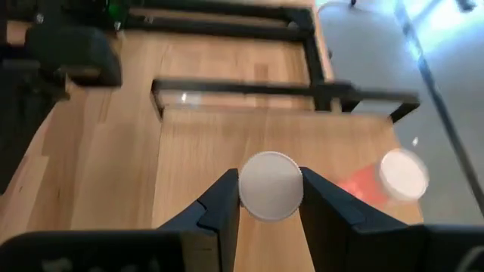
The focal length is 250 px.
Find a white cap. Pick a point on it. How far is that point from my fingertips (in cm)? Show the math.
Where the fingertips would meet: at (271, 178), depth ≈ 10.9 cm
White cap: at (270, 185), depth ≈ 9.3 cm
Ahead = object depth - fingertip depth = 9.3 - 10.9 = -1.6 cm
Right of the fingertips ≈ -0.2 cm
Down from the fingertips ≈ 0.0 cm
Total distance = √(ahead² + right² + down²) = √((-1.6)² + (-0.2)² + 0.0²) = 1.6 cm
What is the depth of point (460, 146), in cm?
146.6
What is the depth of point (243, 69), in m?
0.395
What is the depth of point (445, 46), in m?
1.835
